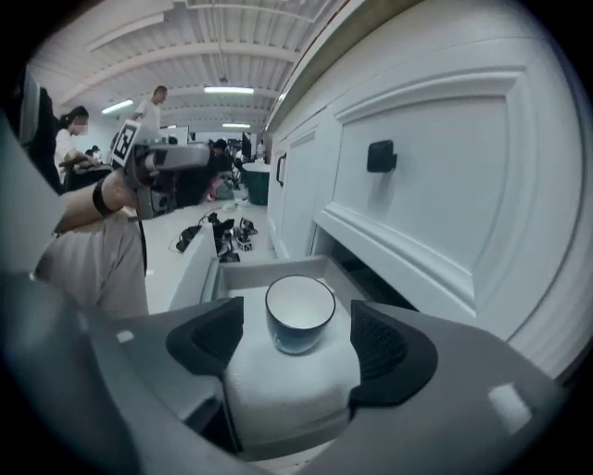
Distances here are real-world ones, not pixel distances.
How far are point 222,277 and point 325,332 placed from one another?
7.60 inches

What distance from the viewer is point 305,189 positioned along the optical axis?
323 millimetres

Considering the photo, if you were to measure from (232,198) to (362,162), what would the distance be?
9.083ft

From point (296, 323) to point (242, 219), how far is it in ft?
3.729

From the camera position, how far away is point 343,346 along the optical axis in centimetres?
16.9

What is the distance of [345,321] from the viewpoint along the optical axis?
0.682 ft

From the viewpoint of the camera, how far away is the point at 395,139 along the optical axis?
0.337 ft

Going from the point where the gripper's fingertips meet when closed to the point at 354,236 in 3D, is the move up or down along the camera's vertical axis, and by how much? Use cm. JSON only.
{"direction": "up", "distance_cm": 5.1}

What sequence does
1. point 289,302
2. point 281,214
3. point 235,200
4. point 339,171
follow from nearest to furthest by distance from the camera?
point 289,302
point 339,171
point 281,214
point 235,200

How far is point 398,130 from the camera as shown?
0.096 metres

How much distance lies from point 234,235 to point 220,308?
105.7cm

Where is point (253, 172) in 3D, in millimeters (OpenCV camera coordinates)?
(-658, -947, 1982)

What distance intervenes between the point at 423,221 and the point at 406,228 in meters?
0.018

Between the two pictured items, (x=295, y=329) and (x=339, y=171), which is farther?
(x=339, y=171)

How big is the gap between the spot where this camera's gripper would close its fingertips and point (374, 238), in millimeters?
105

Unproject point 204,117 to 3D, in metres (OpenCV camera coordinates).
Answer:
(-2.897, -3.669, 3.143)

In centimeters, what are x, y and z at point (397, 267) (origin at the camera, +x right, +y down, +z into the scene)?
(9.0, 3.0, 10.6)

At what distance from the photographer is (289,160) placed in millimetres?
434

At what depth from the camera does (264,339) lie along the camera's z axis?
0.174 meters

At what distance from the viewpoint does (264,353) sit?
156 millimetres

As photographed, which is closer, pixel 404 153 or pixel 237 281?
pixel 404 153

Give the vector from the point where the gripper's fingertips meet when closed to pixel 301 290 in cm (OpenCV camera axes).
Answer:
(1.3, 1.3, 4.9)

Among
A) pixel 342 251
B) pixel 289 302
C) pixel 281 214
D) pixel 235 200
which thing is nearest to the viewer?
pixel 289 302

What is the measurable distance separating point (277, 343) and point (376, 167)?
22.4cm

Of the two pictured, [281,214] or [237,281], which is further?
[281,214]

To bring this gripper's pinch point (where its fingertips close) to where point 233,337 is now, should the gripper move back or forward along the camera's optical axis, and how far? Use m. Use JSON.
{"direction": "back", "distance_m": 0.035}

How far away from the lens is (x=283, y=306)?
0.137m
